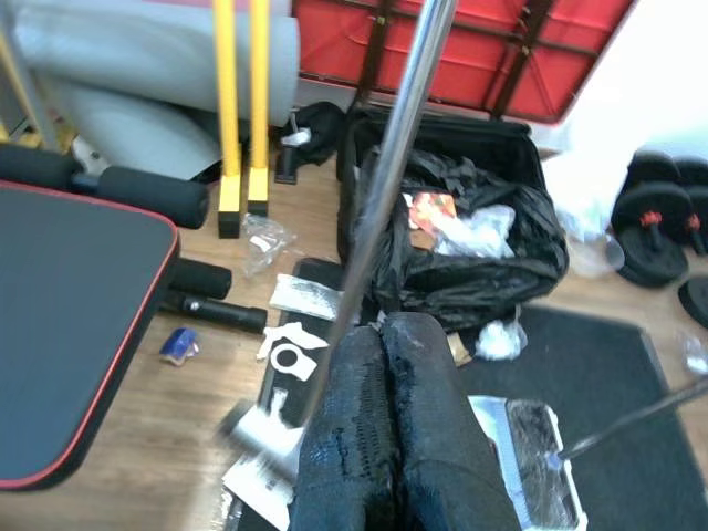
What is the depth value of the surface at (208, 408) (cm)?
81.9
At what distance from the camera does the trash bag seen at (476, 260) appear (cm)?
92.3
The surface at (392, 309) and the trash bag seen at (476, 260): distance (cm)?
20.4
